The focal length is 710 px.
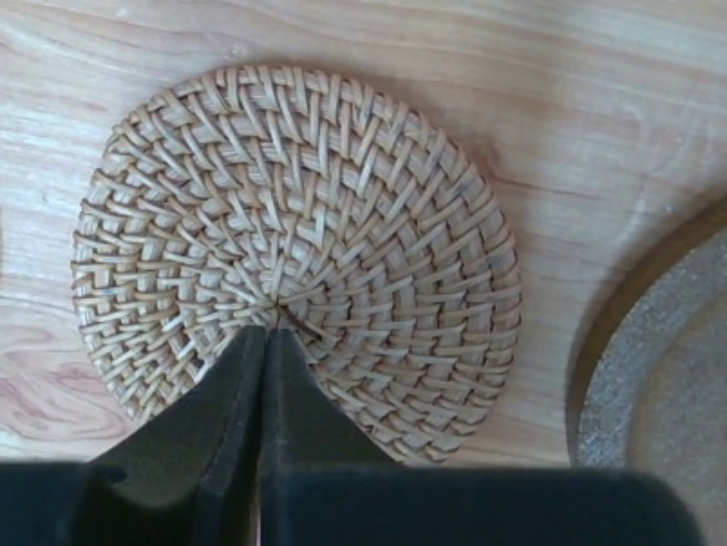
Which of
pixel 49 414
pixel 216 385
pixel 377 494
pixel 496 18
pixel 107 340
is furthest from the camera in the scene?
pixel 49 414

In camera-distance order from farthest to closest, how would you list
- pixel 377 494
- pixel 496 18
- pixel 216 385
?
pixel 496 18
pixel 216 385
pixel 377 494

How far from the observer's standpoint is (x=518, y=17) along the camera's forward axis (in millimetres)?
127

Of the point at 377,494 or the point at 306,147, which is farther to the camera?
the point at 306,147

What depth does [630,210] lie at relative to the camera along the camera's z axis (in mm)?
137

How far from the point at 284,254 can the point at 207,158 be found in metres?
0.025

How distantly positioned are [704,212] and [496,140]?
0.129 ft

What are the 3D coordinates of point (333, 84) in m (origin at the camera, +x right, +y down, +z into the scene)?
(-0.006, -0.036, 0.132)

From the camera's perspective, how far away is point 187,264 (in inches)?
5.81

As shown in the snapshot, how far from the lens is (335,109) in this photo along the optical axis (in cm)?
13.3

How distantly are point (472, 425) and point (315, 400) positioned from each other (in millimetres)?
58

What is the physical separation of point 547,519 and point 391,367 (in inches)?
4.51

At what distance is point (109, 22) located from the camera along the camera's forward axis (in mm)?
138

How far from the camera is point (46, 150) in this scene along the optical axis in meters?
0.150

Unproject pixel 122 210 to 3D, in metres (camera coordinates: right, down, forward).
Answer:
(-0.052, -0.013, 0.146)

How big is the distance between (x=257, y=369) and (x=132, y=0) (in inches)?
3.09

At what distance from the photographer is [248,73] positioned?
0.439 ft

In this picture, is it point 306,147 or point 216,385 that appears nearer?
point 216,385

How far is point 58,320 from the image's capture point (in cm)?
16.5

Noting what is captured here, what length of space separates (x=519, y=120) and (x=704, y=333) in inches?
1.99

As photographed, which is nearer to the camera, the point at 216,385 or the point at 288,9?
the point at 216,385

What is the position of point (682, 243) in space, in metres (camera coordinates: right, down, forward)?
(0.057, -0.005, 0.132)

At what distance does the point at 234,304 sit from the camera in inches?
5.85
